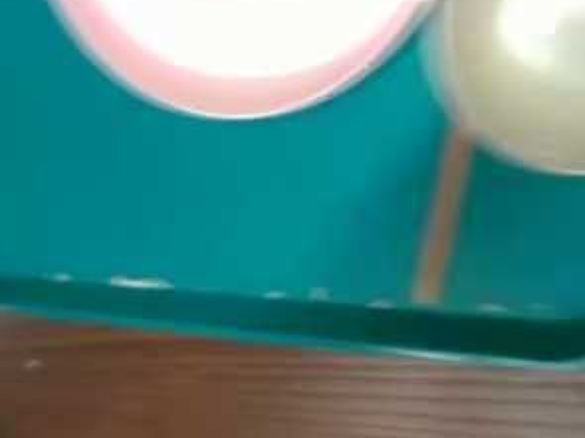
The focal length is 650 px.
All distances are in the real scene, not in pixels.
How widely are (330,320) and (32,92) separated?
187 mm

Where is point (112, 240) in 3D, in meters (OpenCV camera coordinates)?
(-0.093, 0.011, 0.333)

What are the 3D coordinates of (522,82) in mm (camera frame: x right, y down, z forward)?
(61, -36, 170)

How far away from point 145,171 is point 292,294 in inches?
3.65

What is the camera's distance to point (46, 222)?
346mm

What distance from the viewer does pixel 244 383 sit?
0.331 m

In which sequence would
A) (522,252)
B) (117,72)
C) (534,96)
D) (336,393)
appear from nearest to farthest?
(534,96), (522,252), (117,72), (336,393)

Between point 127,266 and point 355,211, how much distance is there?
5.04 inches

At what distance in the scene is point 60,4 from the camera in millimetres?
286

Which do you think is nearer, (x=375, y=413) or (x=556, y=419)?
(x=556, y=419)

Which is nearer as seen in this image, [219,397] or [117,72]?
[117,72]

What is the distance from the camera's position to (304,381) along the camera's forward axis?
0.317m

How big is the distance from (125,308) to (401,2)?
7.87 inches

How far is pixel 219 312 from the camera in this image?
1.027 feet

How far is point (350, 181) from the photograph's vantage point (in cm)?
27.6

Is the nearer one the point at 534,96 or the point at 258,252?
the point at 534,96

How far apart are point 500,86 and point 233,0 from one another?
14.0 centimetres

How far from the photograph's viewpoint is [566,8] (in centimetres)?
22.0

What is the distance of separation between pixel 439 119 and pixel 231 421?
0.634ft

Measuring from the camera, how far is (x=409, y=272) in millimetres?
277

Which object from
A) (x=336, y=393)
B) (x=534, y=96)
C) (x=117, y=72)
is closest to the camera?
(x=534, y=96)

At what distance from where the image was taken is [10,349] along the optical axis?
1.275 ft

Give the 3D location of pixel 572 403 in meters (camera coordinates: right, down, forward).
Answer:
(0.119, 0.078, 0.270)
